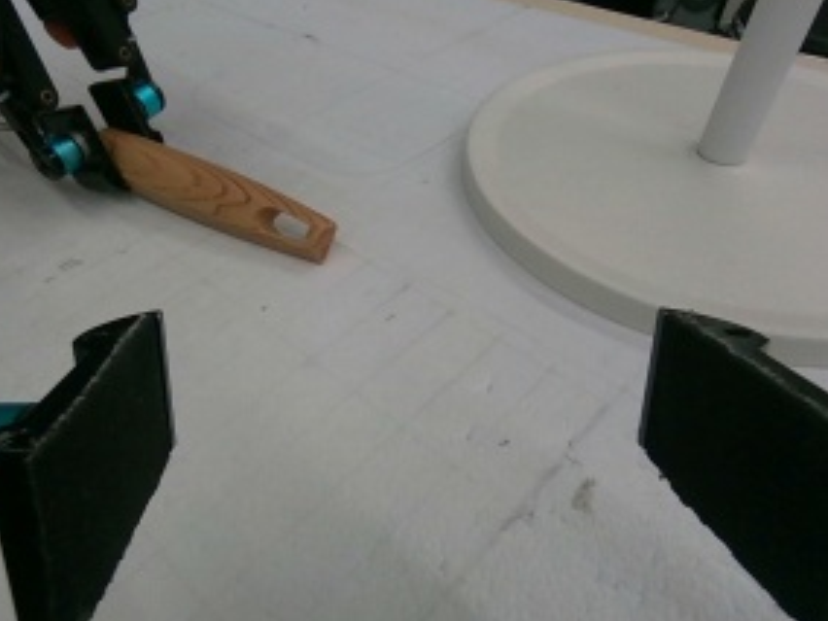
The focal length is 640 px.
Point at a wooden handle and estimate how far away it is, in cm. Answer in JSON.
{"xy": [185, 185], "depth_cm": 25.2}
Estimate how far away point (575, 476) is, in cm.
17.0
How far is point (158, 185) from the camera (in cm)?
25.9
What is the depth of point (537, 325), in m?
0.211
